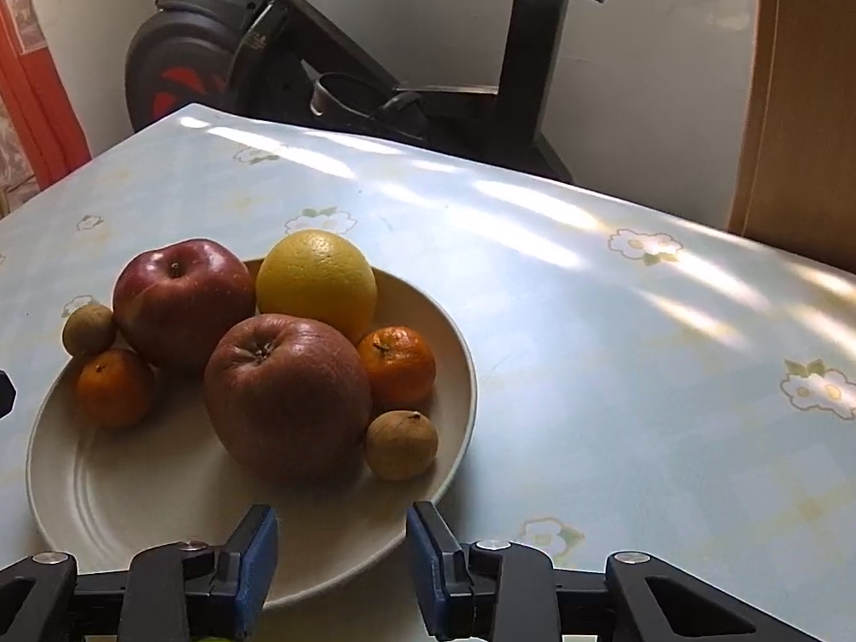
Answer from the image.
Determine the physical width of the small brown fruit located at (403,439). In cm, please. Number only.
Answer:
2.8
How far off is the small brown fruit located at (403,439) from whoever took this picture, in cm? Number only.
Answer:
23.2
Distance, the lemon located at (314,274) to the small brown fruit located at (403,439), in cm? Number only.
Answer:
8.6
